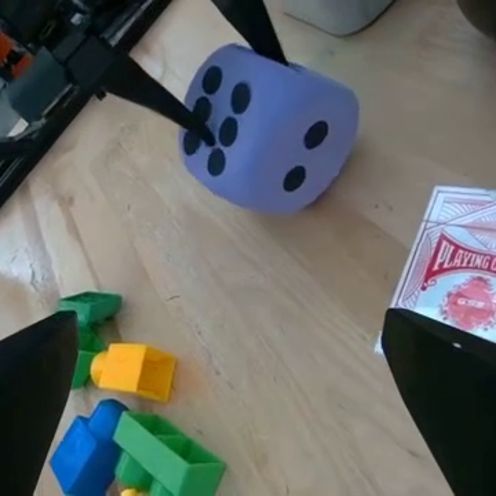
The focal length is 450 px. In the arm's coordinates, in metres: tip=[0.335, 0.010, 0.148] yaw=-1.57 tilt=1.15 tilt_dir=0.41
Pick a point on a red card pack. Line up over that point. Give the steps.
Red card pack: at (495, 270)
Going straight down, the gripper lands at: (426, 437)
Error right in the image ≈ 0.052 m
Error up in the image ≈ 0.057 m
Image right, in the arm's axes = (cos(yaw), sin(yaw)) = (cos(-1.57), sin(-1.57)) = (0.001, -1.000)
Image up, in the arm's axes = (-sin(yaw), cos(yaw)) = (1.000, 0.001)
Move = error right · image right + error up · image up = 0.052 · (0.001, -1.000) + 0.057 · (1.000, 0.001) = (0.057, -0.052) m
Goal = tip + move = (0.335, 0.010) + (0.057, -0.052) = (0.392, -0.042) m
Distance to move = √(0.057² + (-0.052)²) = 0.077 m
Lined up to begin with (within 0.02 m)? 0.077 ≥ 0.02, so no
